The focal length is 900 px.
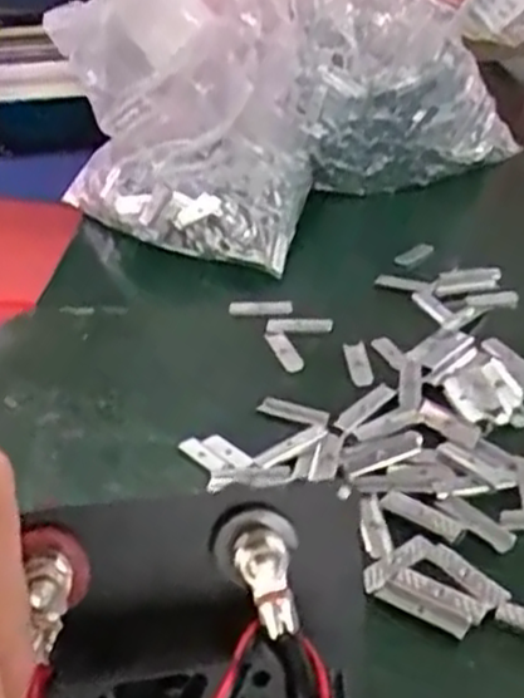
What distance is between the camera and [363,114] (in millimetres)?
470

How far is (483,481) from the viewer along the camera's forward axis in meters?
0.322

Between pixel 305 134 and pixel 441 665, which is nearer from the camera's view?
pixel 441 665

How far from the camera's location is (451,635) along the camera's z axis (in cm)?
27.3

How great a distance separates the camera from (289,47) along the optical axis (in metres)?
0.470

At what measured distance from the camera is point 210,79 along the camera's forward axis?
1.484 ft

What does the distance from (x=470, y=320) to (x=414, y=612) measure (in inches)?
6.52

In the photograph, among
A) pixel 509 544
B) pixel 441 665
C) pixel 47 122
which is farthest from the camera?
pixel 47 122

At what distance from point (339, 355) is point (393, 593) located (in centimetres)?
13.2

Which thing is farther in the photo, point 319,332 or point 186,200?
point 186,200

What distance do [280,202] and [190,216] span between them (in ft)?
0.161

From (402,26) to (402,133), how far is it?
5.3 centimetres

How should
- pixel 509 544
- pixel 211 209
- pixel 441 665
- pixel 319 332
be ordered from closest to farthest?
pixel 441 665 < pixel 509 544 < pixel 319 332 < pixel 211 209

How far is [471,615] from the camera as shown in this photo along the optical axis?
0.911 feet

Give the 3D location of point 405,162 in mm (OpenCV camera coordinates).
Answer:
(80, -104, 508)

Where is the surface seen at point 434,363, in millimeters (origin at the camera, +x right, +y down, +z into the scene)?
(73, 6, 384)

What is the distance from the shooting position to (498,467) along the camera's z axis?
0.328m

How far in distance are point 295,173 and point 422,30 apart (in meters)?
0.098

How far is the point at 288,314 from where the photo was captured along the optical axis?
426mm

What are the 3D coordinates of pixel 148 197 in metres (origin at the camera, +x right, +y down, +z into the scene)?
(-0.060, -0.080, 0.478)

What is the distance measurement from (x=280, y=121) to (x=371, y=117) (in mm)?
64

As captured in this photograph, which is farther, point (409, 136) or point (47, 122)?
point (47, 122)

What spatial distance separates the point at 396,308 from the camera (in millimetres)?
436
